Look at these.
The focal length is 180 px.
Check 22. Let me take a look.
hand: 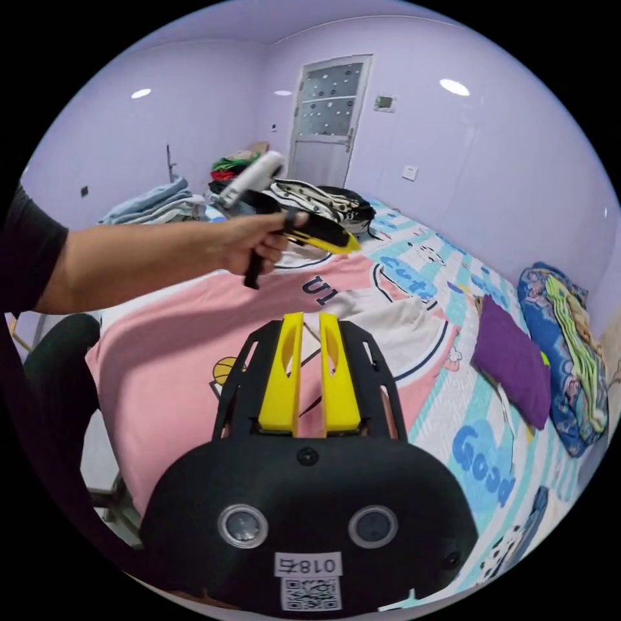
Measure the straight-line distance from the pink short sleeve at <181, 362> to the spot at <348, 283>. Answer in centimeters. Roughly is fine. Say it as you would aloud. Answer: Thirty-three centimetres.
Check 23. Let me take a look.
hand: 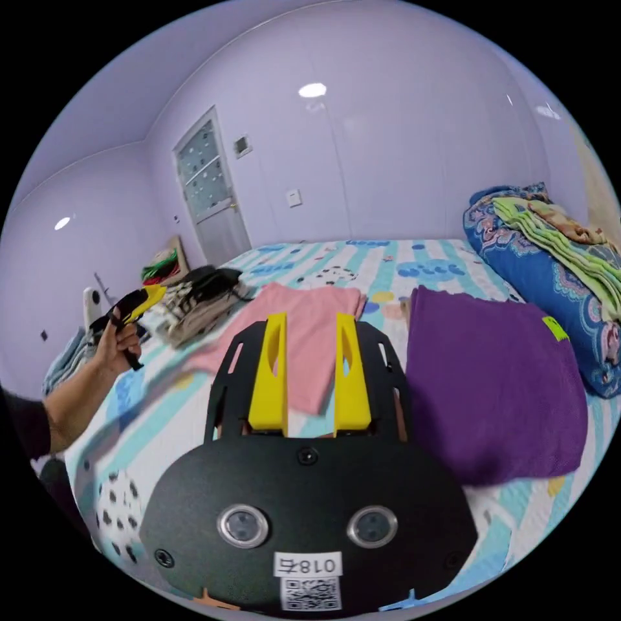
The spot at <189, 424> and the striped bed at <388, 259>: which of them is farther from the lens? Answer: The striped bed at <388, 259>.
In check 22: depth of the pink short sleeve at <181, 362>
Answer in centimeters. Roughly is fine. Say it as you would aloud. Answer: Twenty centimetres.
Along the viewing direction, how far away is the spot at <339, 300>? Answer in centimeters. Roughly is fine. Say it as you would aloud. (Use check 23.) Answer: Thirty-eight centimetres.
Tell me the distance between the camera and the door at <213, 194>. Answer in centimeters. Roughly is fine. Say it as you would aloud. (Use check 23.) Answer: One hundred fifteen centimetres.
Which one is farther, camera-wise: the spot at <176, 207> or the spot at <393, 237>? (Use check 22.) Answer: The spot at <393, 237>.
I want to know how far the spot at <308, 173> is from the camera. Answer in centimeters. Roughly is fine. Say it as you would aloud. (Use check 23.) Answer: Seventy-nine centimetres.
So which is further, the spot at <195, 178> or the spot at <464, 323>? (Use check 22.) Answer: The spot at <195, 178>.
